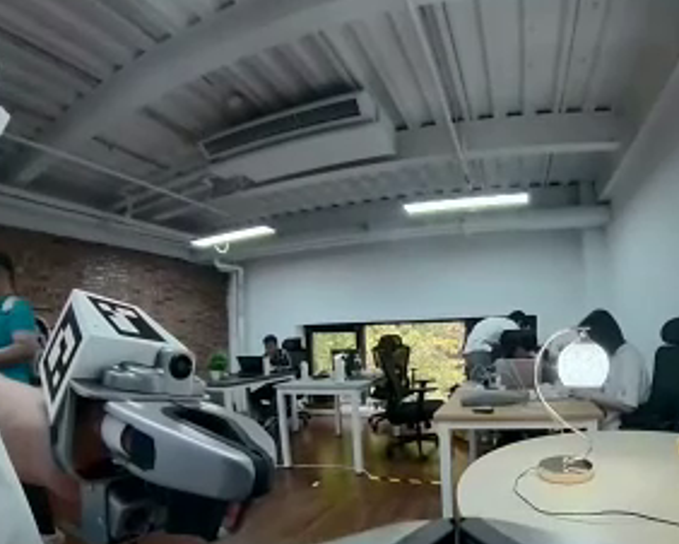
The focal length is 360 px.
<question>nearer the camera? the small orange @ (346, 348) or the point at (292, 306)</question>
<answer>I'd need a view that shows the small orange, and this one doesn't.</answer>
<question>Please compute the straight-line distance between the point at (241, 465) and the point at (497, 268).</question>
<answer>378 cm.</answer>
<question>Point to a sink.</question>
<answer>There isn't a sink in this view.</answer>
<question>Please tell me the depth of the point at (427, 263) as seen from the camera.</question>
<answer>390 cm.</answer>
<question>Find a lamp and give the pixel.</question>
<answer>(581, 367)</answer>
